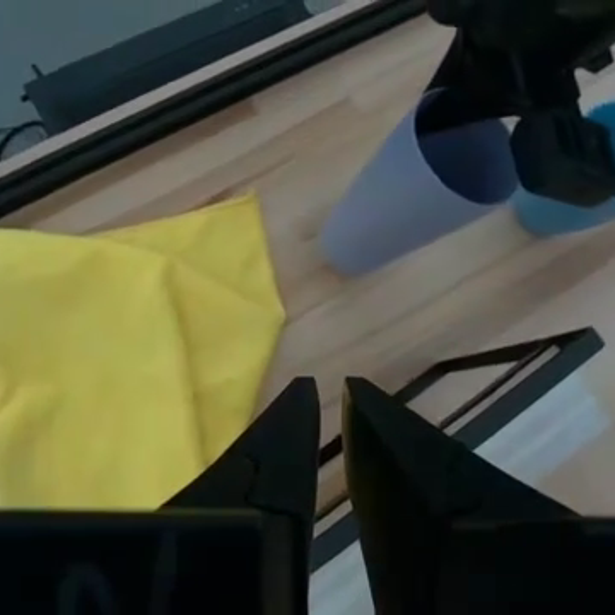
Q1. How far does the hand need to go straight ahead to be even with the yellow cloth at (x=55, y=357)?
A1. 26.0 cm

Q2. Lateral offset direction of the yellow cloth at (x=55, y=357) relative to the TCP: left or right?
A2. Left

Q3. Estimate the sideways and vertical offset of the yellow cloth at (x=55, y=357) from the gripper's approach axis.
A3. Left: 17.1 cm, down: 10.8 cm

